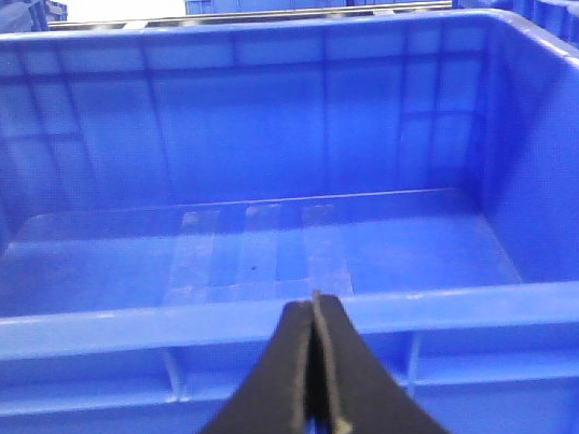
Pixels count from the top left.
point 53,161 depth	45 cm
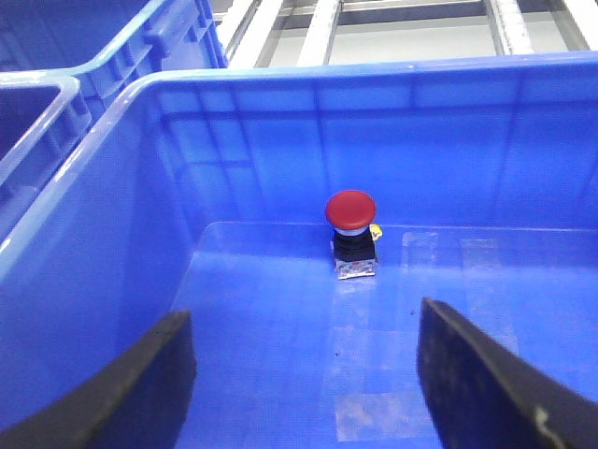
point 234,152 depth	38 cm
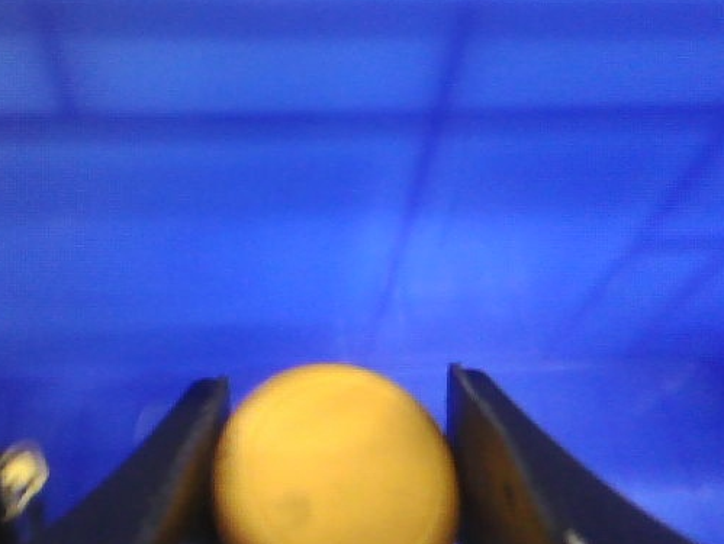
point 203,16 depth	11 cm
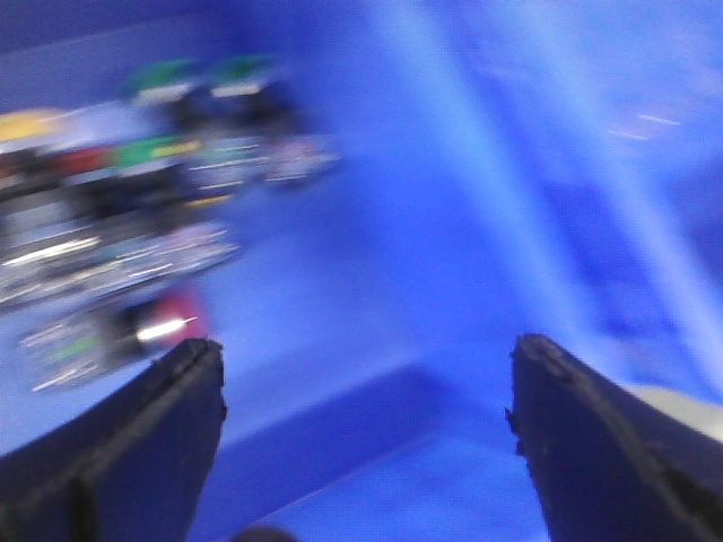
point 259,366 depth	34 cm
